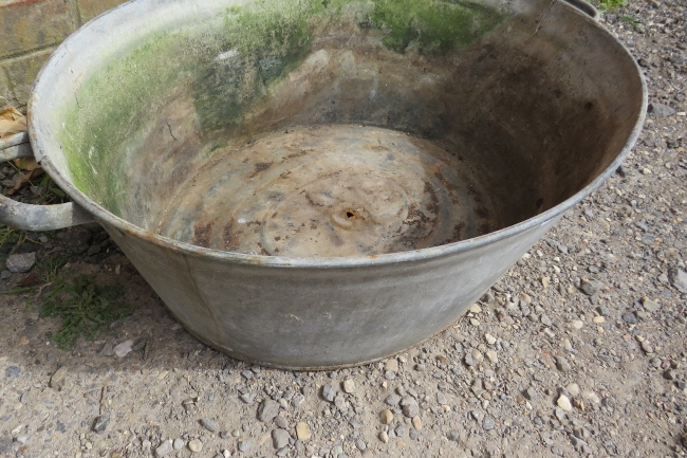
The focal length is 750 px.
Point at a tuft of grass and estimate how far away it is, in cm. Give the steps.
Position in the image: (82, 308)
Endpoints: (40, 316), (122, 298)
Apparent size = sqrt((122 - 40)^2 + (316 - 298)^2) = 84 px
Actual size: about 8.8 cm
Distance from the camera = focal length * actual size / apparent size = 750 * 8.8 / 84 = 78.6 cm
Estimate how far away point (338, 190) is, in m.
0.917
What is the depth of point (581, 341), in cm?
81.0
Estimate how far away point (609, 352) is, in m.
0.800
